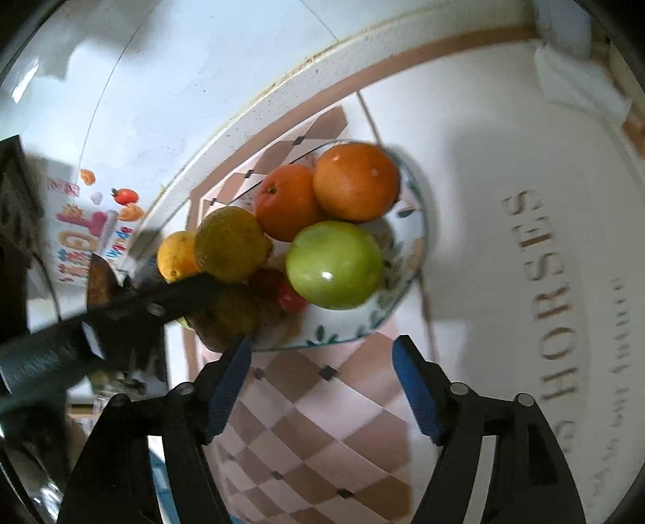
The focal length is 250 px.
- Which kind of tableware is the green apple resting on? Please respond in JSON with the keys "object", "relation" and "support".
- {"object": "green apple", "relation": "on", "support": "plate"}
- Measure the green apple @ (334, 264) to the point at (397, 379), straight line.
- ~9 cm
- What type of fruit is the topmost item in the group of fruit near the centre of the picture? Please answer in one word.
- Orange
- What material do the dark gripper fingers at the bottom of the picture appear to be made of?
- The dark gripper fingers appear to be made of plastic.
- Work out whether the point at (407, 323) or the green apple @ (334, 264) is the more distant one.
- The point at (407, 323)
